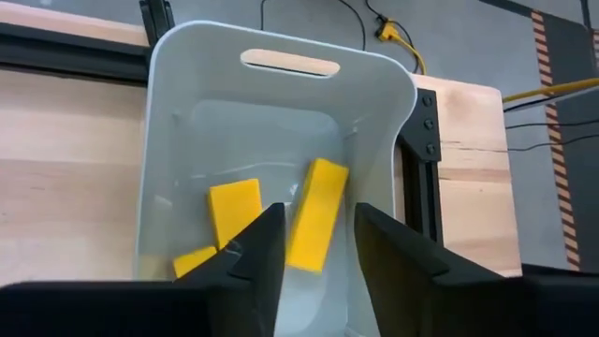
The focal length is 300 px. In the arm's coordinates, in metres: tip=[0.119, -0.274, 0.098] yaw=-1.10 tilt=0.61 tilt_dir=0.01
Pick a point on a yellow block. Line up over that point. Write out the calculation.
Yellow block: pixel (328, 173)
Going straight down, the gripper lands at: (267, 220)
Error right in the picture ≈ 0.039 m
Error up in the picture ≈ 0.032 m
Picture right, in the arm's axes = (cos(yaw), sin(yaw)) = (cos(-1.10), sin(-1.10)) = (0.454, -0.891)
Picture up, in the arm's axes = (-sin(yaw), cos(yaw)) = (0.891, 0.454)
Move = error right × picture right + error up × picture up = 0.039 × (0.454, -0.891) + 0.032 × (0.891, 0.454) = (0.046, -0.020) m
Goal = tip + move = (0.119, -0.274) + (0.046, -0.020) = (0.165, -0.294) m
Distance to move = √(0.046² + (-0.020)²) = 0.050 m
Lined up already (within 0.02 m)? 0.050 ≥ 0.02, so no
